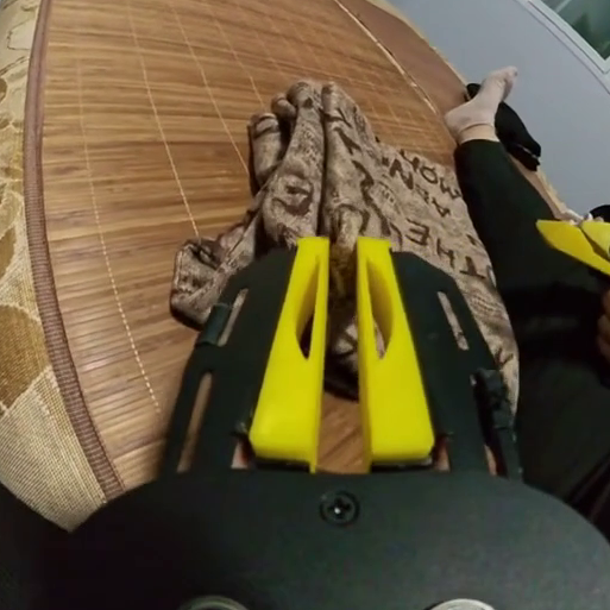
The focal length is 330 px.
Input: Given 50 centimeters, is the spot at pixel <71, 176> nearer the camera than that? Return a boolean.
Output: true
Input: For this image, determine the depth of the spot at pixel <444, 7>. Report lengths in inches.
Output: 68.6 inches
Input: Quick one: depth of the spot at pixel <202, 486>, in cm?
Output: 5.7 centimeters
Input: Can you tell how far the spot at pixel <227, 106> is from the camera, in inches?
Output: 13.3 inches
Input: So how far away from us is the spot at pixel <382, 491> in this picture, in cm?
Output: 5.5 centimeters
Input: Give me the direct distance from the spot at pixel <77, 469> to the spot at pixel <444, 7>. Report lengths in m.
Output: 3.054 meters
